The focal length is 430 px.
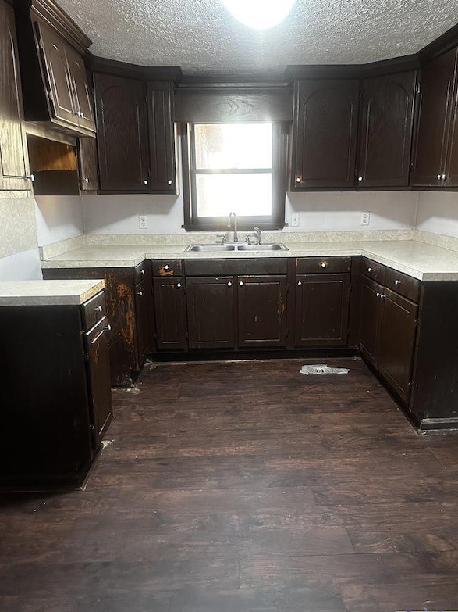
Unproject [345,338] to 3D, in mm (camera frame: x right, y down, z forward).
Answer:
(942, 260, 3498)

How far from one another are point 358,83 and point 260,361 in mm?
2287

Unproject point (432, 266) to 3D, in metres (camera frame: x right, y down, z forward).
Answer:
(1.14, -0.22, 2.42)

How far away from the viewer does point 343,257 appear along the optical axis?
336cm

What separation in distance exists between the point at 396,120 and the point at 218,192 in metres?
1.51

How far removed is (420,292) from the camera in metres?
2.35

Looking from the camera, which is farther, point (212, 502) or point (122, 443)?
point (122, 443)

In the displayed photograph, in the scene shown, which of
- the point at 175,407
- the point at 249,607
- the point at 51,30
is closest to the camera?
the point at 249,607

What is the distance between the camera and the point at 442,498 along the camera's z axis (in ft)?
6.37

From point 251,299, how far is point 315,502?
1759 mm

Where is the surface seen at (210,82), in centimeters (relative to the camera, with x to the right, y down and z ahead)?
(-14, -173, 336)

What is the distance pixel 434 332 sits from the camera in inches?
94.1

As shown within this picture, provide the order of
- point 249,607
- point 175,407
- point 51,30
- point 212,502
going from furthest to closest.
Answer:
point 175,407 → point 51,30 → point 212,502 → point 249,607

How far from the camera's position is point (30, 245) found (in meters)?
2.81

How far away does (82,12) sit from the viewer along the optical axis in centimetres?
231

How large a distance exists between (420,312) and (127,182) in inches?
91.1

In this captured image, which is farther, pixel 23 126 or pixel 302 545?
pixel 23 126

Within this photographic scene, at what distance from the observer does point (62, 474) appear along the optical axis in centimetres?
207

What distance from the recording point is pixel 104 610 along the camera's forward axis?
1449mm

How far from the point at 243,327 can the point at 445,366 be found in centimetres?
152

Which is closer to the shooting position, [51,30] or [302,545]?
[302,545]

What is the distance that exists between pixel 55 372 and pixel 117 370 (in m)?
1.10

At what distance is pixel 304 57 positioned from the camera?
305 cm
